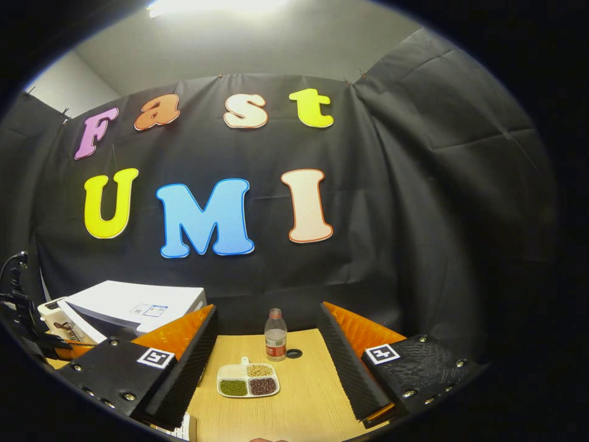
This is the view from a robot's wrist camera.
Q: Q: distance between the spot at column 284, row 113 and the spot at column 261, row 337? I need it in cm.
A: Approximately 100.9 cm.
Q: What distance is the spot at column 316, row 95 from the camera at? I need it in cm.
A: Approximately 75.1 cm.
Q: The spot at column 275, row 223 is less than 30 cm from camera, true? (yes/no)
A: No.
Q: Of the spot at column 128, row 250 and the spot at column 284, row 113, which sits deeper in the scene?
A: The spot at column 284, row 113.
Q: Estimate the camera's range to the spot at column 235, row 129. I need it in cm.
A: Approximately 66.4 cm.
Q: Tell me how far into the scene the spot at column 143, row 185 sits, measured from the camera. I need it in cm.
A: Approximately 55.7 cm.
